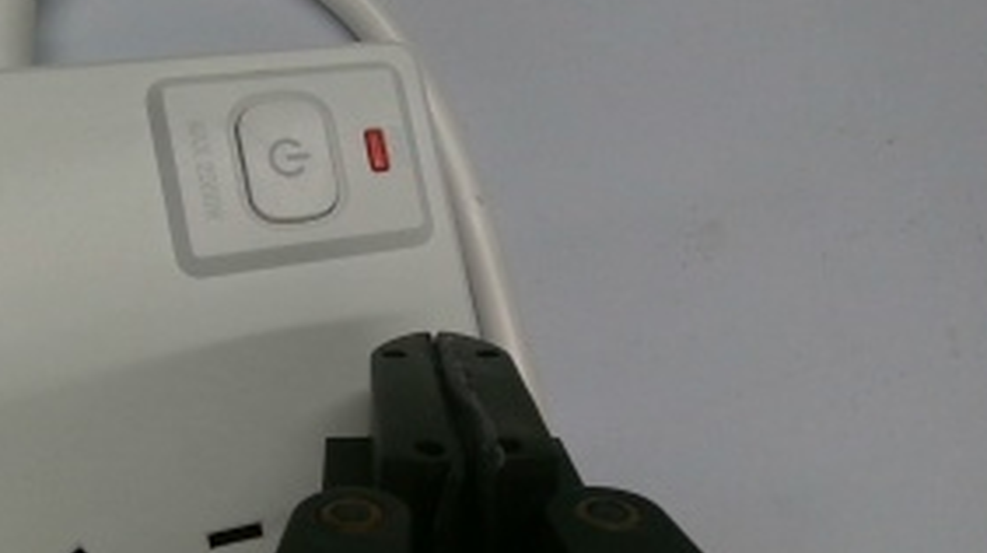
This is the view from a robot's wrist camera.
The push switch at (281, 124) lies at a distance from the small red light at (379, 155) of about 1.5cm.
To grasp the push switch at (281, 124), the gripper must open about 1.3cm.
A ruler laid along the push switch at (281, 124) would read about 1.9cm.
